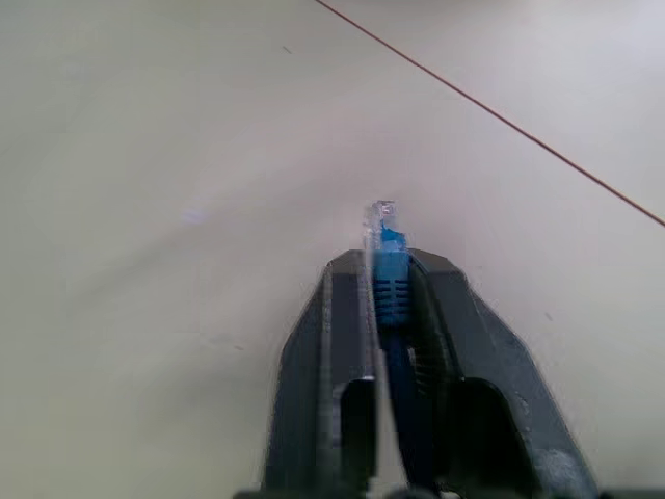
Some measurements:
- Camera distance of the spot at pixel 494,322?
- 6.9 centimeters.
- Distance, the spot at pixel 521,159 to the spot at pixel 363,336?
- My estimate is 10.5 centimeters.
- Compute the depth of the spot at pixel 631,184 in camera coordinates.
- Estimated at 13.5 centimeters.
